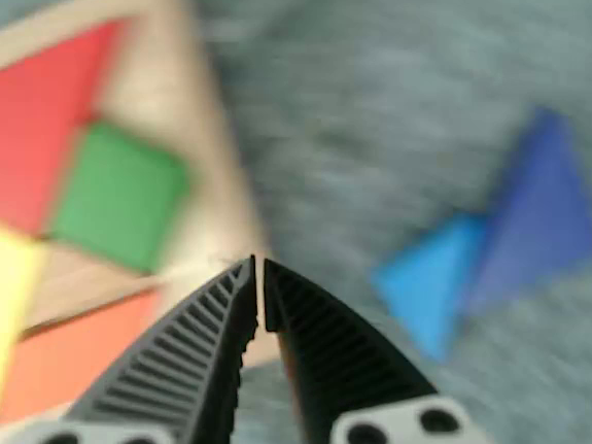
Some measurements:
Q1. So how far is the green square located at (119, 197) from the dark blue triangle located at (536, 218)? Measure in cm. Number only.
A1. 12.1

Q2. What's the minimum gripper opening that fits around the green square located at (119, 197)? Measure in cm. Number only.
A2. 3.3

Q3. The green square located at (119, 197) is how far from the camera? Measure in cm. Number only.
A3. 13.9

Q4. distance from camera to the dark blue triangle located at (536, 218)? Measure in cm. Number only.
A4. 13.3

